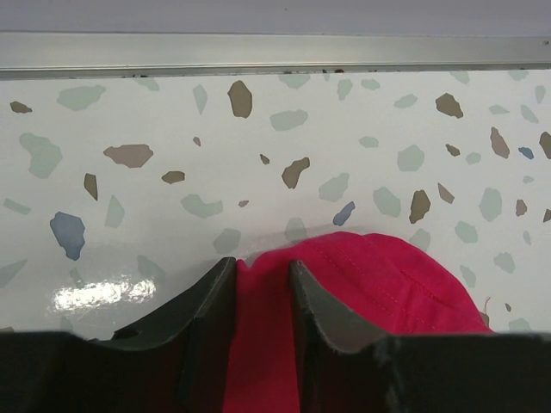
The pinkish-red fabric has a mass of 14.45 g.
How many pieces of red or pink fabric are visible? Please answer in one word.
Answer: One
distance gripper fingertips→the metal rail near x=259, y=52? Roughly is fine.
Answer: approx. 0.12 meters
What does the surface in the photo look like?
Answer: It is a glossy white surface with a terrazzo-style pattern of grey-green, brown and blue flecks.
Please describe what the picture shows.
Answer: A dark two-fingered gripper is positioned at a piece of pinkish-red fabric on a white, speckled surface, with a metallic strip running along the far edge.
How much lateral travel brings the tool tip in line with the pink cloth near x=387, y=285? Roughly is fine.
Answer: 0.06 meters to the right
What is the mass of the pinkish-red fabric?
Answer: The mass of the pinkish-red fabric is 14.45 g.
